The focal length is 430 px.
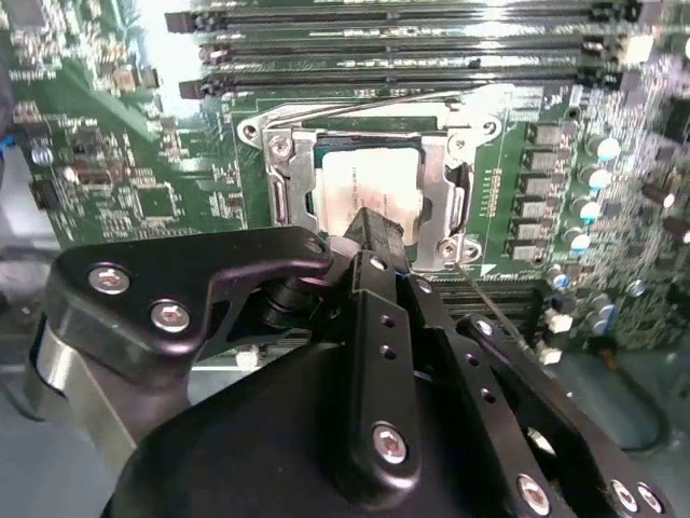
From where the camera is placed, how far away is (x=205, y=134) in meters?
0.172

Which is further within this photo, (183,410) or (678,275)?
(678,275)

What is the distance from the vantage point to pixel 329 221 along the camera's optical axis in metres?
0.183

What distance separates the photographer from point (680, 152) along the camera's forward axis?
0.567ft

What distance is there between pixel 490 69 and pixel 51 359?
6.30 inches

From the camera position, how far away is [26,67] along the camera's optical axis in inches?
6.30

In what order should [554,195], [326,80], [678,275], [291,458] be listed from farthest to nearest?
1. [678,275]
2. [554,195]
3. [326,80]
4. [291,458]

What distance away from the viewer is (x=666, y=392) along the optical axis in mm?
200

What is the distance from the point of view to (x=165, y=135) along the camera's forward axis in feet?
0.566

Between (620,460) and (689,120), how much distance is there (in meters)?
0.138

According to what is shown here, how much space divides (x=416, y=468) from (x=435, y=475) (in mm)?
10

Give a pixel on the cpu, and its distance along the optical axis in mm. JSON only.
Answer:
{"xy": [361, 183], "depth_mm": 173}

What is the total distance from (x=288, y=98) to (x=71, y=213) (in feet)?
0.369

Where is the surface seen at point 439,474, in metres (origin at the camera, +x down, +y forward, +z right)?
(0.037, 0.072, 0.016)

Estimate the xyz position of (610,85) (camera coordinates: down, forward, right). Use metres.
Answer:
(-0.059, 0.146, 0.092)

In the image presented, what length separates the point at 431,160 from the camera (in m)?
0.168

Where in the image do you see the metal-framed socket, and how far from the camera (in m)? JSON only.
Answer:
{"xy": [444, 205], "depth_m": 0.178}

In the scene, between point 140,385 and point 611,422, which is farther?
point 611,422

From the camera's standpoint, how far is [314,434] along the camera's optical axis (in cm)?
6.9
